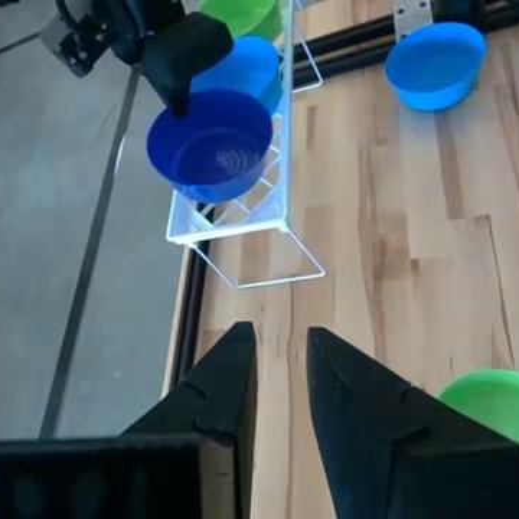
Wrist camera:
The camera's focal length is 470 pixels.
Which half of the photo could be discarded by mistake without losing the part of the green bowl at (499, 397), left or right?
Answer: left
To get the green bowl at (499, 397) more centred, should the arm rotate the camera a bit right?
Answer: yes
